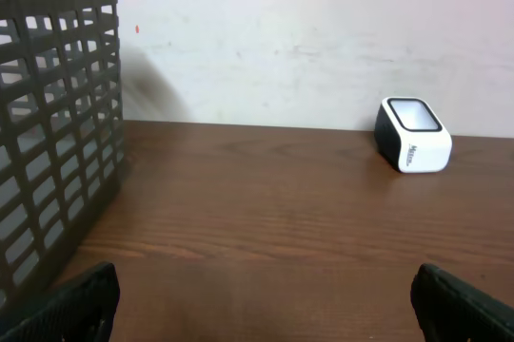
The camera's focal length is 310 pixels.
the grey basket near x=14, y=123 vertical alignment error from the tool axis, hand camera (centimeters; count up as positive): +1.1
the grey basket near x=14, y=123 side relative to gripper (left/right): left
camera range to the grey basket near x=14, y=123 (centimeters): 20.5
